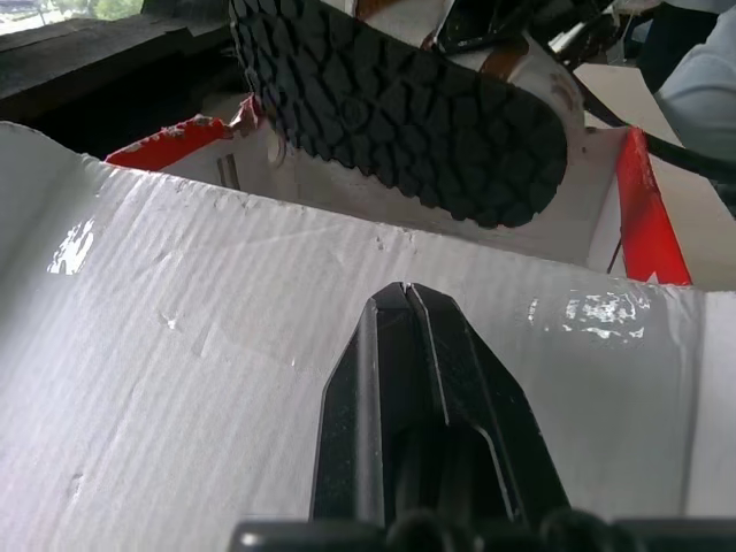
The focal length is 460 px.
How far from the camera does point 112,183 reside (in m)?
0.152

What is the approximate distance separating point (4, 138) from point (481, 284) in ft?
0.516

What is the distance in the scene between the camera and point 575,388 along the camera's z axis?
0.330ft

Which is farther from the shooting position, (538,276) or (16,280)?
(16,280)

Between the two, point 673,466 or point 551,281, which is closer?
point 673,466

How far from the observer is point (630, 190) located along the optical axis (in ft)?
0.527

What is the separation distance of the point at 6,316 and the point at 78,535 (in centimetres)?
7.4

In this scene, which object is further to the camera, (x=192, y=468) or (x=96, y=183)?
(x=96, y=183)

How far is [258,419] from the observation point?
4.09 inches

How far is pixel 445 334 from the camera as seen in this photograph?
7.3cm

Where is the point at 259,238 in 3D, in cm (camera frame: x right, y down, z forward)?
(-3.1, -1.1, 13.1)

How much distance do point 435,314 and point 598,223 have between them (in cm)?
16.1

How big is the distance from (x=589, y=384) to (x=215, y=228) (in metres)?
0.108

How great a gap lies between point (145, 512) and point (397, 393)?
2.91 inches

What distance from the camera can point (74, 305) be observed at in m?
0.131

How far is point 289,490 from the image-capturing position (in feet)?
0.314

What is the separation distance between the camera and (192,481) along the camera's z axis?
10.0 centimetres

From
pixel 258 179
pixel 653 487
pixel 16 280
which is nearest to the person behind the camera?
pixel 653 487

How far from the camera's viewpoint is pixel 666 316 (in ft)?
0.341

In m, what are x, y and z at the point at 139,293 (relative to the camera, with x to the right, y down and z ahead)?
(-0.065, 0.005, 0.128)

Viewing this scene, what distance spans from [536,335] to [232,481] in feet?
0.253

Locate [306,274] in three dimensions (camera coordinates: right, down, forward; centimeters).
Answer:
(-1.7, -0.1, 12.3)

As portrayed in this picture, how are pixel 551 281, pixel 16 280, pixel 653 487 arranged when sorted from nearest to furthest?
pixel 653 487 < pixel 551 281 < pixel 16 280
